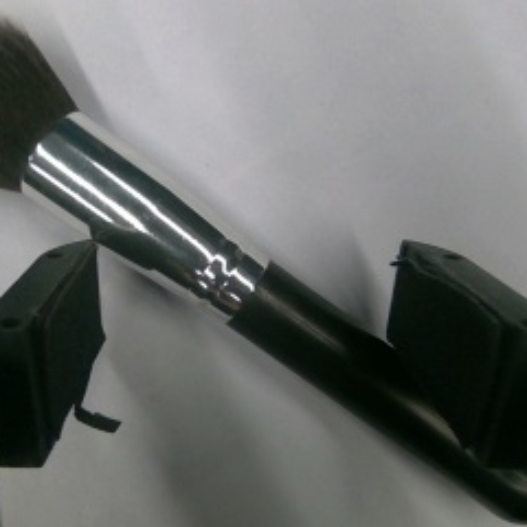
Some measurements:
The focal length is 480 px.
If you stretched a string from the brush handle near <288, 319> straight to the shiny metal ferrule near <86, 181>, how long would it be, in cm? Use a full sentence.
The direct distance between the brush handle near <288, 319> and the shiny metal ferrule near <86, 181> works out to 5.1 centimeters.
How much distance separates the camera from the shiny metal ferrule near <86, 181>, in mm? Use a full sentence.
Relative to the camera, the shiny metal ferrule near <86, 181> sits at a depth of 100 millimeters.
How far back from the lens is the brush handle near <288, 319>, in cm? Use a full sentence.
The distance between the lens and the brush handle near <288, 319> is 9.8 centimeters.
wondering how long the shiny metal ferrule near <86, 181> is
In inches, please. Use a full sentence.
The span of the shiny metal ferrule near <86, 181> along its longest direction is 2.1 inches.
